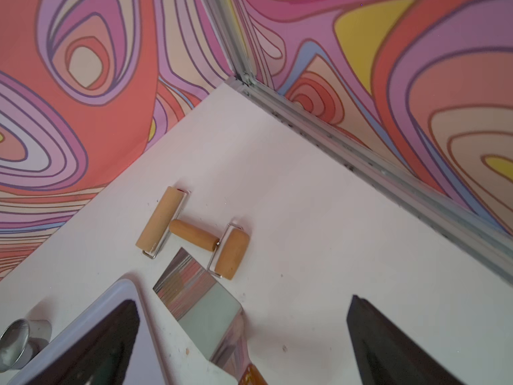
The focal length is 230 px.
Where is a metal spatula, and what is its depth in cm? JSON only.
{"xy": [203, 296], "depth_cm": 31.8}
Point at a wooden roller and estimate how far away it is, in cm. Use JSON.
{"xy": [193, 238], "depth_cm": 34.5}
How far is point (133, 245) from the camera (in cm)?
40.8
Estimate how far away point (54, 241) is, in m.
0.49
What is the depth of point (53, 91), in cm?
40.3
